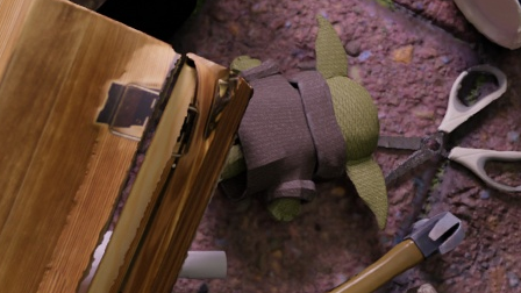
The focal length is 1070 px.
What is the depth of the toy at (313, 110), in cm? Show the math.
Edges: (235, 59), (382, 228)
True size ≈ 18.1 cm
Apparent size = √((382 - 235)² + (228 - 59)²) = 224 px
Distance from the camera = focal length × true size / apparent size = 1070 × 18.1 / 224 = 86.5 cm
